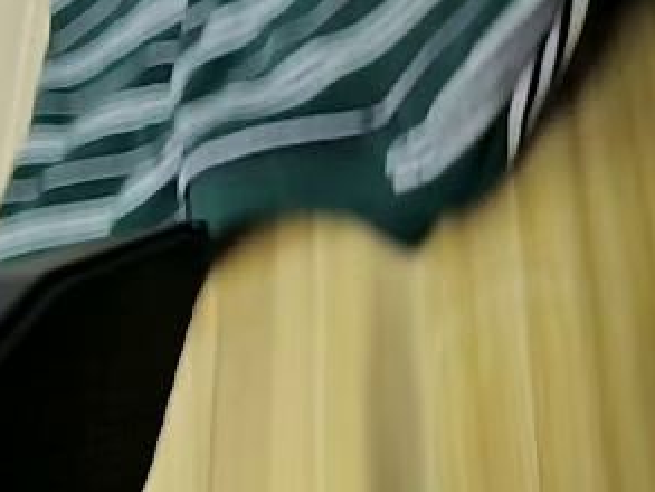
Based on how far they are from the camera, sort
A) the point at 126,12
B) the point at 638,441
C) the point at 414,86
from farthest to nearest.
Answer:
the point at 126,12 → the point at 414,86 → the point at 638,441

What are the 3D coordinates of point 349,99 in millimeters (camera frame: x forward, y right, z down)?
(170, 6, -37)

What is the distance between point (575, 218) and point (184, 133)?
0.455 ft

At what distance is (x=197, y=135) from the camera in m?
0.21

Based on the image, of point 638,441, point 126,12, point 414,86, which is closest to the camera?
point 638,441

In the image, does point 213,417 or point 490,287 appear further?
point 213,417

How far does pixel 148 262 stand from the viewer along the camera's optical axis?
83 millimetres

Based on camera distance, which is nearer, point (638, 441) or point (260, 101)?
point (638, 441)

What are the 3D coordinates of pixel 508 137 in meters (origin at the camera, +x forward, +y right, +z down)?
(0.134, 0.037, -0.022)

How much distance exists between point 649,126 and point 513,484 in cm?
7.2

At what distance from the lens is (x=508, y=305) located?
0.13 metres

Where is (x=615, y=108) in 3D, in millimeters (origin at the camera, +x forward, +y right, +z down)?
(119, 54, -26)

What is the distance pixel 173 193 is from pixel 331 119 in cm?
7.6

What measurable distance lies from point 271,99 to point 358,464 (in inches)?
3.94

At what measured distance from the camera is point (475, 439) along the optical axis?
0.443 ft

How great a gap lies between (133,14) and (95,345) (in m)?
0.23

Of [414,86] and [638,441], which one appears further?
[414,86]

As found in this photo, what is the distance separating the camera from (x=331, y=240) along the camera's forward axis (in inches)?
6.83

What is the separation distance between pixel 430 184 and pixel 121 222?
144 mm

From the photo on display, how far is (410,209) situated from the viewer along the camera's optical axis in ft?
0.50

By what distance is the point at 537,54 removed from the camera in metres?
0.13

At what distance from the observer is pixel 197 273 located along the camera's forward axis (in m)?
0.10

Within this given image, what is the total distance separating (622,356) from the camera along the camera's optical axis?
115 mm
